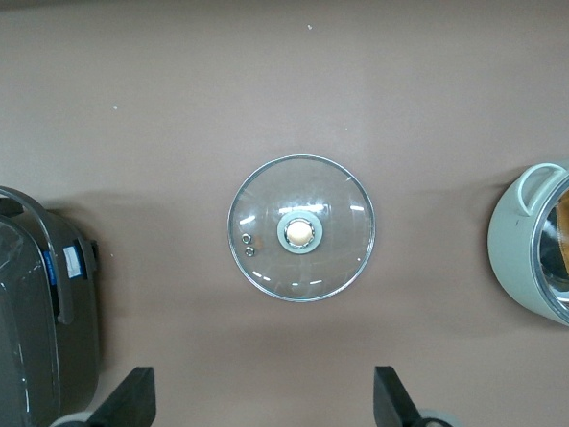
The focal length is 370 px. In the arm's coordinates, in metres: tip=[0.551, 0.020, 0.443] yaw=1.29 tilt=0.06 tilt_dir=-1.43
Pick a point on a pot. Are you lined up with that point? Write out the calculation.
Pot: pixel (528, 259)
Spot straight below the gripper: (297, 243)
Error right in the picture ≈ 0.300 m
Error up in the picture ≈ -0.012 m
Picture right, in the arm's axes = (cos(yaw), sin(yaw)) = (cos(1.29), sin(1.29)) = (0.277, 0.961)
Picture up, in the arm's axes = (-sin(yaw), cos(yaw)) = (-0.961, 0.277)
Move = error right × picture right + error up × picture up = 0.300 × (0.277, 0.961) + (-0.012) × (-0.961, 0.277) = (0.095, 0.285) m
Goal = tip + move = (0.551, 0.020) + (0.095, 0.285) = (0.646, 0.305) m
Length of the move = √(0.095² + 0.285²) = 0.300 m
Lined up (within 0.02 m)? 0.300 ≥ 0.02, so no
